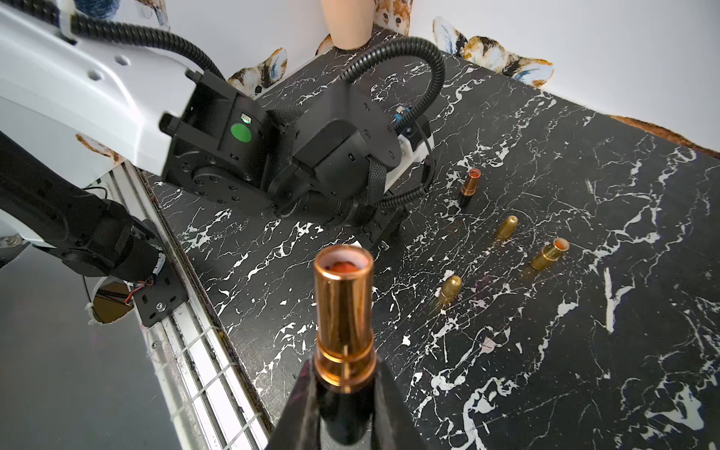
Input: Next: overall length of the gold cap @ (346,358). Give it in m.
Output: 0.040m
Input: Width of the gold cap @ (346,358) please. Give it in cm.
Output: 1.5cm
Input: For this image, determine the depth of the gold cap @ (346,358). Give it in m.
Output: 0.071m
